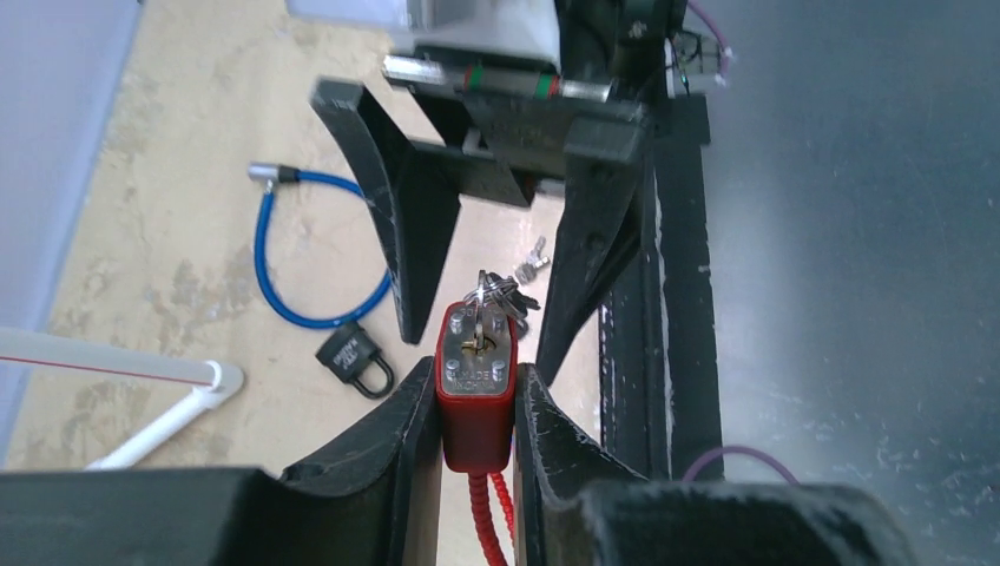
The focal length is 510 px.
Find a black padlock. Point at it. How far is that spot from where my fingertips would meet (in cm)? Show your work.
Where the fingertips would meet: pixel (480, 371), depth ≈ 14.8 cm
Black padlock: pixel (348, 353), depth ≈ 53.9 cm
Ahead = object depth - fingertip depth = 53.9 - 14.8 = 39.1 cm
Right of the fingertips ≈ -16.2 cm
Down from the fingertips ≈ 4.6 cm
Total distance = sqrt(ahead^2 + right^2 + down^2) = sqrt(39.1^2 + (-16.2)^2 + 4.6^2) = 42.6 cm
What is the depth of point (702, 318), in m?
0.508
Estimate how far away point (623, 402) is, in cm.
50.2
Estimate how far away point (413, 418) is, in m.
0.096
